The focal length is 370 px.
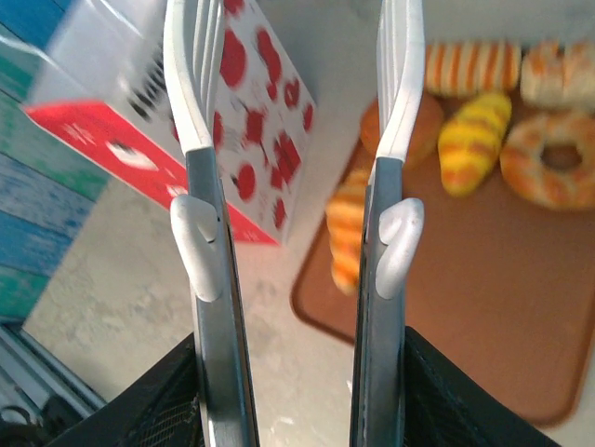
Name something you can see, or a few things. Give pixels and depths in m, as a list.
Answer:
- striped loaf (472, 65): 0.397 m
- blades (395, 84): 0.099 m
- doughnut (558, 158): 0.355 m
- croissant (344, 233): 0.379 m

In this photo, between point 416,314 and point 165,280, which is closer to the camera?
point 416,314

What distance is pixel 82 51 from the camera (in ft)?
1.099

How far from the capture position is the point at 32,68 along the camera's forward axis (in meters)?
0.563

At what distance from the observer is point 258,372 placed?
0.401 meters

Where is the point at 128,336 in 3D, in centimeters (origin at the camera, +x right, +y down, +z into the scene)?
(-23.0, 15.7, 49.4)

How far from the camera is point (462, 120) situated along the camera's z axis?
377 millimetres

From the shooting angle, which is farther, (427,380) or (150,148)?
(150,148)

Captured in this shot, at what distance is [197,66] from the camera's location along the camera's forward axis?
0.098 m

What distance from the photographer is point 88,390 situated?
48.5cm

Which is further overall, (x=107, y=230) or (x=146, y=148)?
(x=107, y=230)

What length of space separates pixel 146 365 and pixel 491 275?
41.9 centimetres

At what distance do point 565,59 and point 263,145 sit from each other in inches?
12.19

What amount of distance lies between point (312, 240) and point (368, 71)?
10.18 inches

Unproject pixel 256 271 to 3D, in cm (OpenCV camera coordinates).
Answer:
(-5.1, 6.2, 45.3)

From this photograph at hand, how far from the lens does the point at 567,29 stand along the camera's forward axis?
1.359ft

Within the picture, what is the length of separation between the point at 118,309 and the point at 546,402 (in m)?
0.512

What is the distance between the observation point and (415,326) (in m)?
0.354
